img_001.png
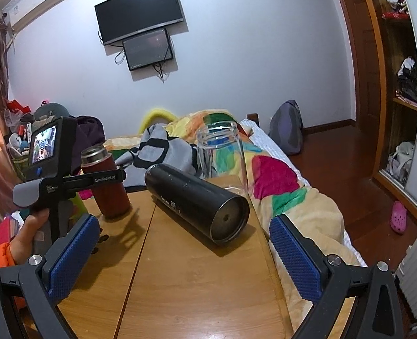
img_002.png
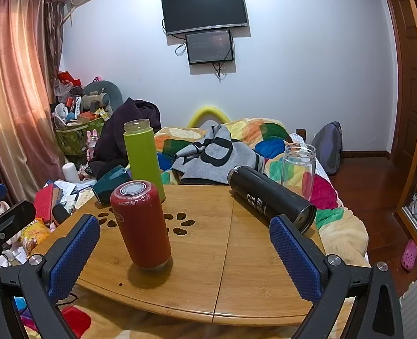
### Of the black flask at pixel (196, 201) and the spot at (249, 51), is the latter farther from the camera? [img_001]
yep

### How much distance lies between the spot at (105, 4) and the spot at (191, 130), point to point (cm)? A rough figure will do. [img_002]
Just about 180 centimeters.

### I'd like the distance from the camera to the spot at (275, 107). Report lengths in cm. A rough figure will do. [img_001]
I'd estimate 183 centimeters.

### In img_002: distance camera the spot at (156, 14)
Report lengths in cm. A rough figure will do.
Roughly 146 centimeters from the viewpoint.

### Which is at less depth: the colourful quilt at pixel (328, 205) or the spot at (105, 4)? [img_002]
The colourful quilt at pixel (328, 205), I think.

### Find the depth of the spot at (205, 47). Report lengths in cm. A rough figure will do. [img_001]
Approximately 152 centimeters.

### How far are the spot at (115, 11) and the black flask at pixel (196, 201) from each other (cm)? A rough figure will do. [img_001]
Best guess: 186 centimeters.

